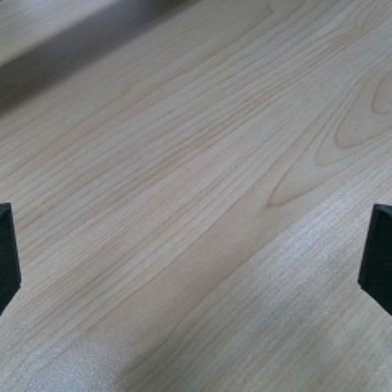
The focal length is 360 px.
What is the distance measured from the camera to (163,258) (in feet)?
0.520

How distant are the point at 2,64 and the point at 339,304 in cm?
35.2

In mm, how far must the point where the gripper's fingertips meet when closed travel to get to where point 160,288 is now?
48

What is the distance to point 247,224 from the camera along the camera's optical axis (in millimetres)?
166

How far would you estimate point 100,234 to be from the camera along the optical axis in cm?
17.2

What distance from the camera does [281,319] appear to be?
13.6 centimetres

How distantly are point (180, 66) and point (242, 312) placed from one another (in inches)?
7.87

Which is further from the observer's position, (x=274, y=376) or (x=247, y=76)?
(x=247, y=76)

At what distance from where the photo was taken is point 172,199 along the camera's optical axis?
18.2 centimetres

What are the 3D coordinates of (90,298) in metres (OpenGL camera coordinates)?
(-0.046, -0.044, -0.149)

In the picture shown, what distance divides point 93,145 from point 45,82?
4.52 inches

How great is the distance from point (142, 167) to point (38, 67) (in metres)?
0.187

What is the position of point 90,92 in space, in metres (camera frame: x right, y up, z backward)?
(-0.081, 0.080, -0.266)

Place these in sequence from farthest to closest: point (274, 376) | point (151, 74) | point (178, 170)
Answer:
point (151, 74) → point (178, 170) → point (274, 376)

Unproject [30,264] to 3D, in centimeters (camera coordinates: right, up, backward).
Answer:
(-8.1, -3.3, -16.4)

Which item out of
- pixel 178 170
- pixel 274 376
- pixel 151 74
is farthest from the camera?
pixel 151 74

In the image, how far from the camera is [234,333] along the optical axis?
13.4 cm

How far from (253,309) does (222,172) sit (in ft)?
0.251

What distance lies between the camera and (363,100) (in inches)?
8.53

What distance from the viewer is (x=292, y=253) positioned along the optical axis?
154mm

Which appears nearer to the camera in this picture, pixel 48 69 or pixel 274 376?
pixel 274 376

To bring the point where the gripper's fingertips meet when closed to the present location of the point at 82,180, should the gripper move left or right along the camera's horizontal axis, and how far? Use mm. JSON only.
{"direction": "left", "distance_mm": 61}

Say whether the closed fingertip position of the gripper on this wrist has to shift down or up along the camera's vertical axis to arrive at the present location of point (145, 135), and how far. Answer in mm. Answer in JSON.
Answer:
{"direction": "up", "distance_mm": 46}

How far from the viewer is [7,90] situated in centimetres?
28.9

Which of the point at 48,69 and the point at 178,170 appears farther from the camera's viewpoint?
the point at 48,69

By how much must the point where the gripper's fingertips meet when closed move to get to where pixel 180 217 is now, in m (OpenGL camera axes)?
(-0.003, -0.003, -0.059)
